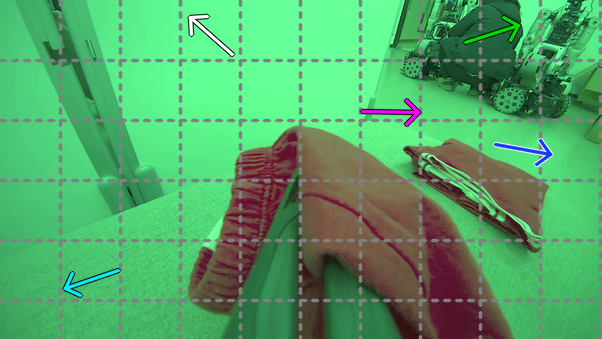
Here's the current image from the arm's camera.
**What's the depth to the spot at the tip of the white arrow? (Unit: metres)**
0.43 metres

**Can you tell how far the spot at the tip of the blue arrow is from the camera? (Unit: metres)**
1.45 metres

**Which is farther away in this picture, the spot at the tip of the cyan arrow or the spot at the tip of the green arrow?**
the spot at the tip of the green arrow

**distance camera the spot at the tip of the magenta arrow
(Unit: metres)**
1.76 metres

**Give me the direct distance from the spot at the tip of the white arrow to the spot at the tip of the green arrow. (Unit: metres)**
2.47 metres

